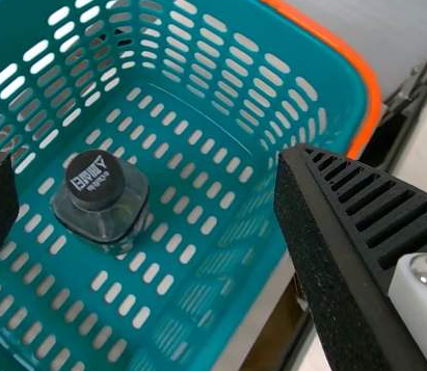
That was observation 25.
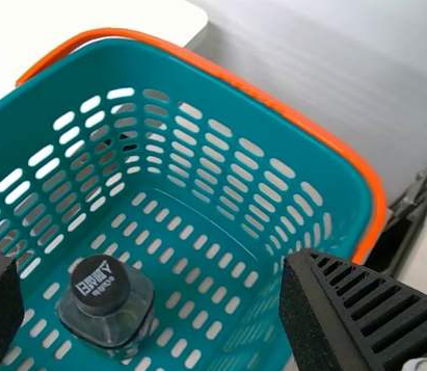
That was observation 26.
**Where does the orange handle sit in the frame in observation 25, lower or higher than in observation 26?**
higher

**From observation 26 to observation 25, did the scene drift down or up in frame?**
up

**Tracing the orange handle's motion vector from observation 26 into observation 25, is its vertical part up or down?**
up

